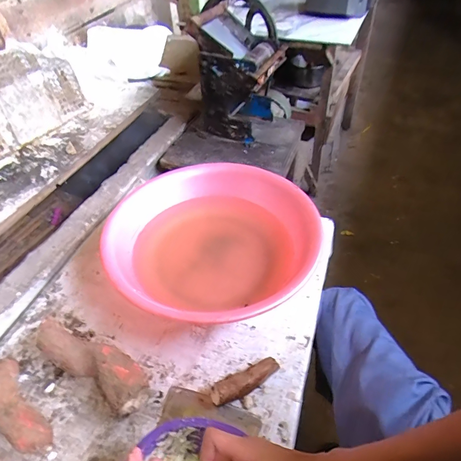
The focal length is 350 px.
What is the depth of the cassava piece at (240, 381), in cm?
55.0
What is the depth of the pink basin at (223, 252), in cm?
70.4
